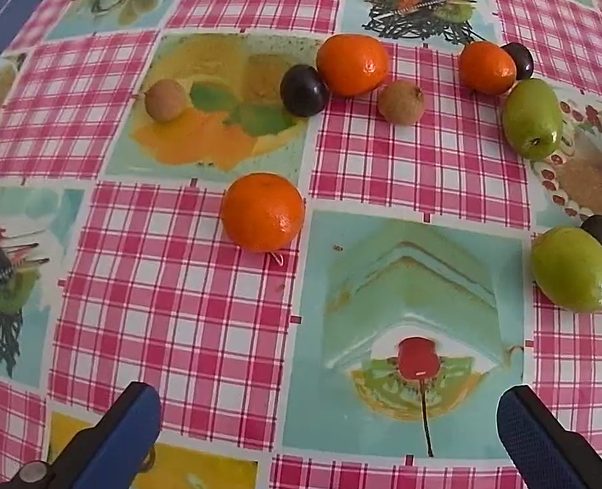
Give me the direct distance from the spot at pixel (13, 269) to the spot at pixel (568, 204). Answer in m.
0.323 m.
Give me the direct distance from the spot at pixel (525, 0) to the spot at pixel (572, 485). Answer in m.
0.352 m.
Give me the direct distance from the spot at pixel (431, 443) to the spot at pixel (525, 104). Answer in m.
0.179 m.
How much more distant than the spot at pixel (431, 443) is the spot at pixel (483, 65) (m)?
0.040 m.
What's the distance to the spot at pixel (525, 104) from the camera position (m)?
0.185 m.
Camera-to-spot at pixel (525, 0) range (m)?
0.258 m.
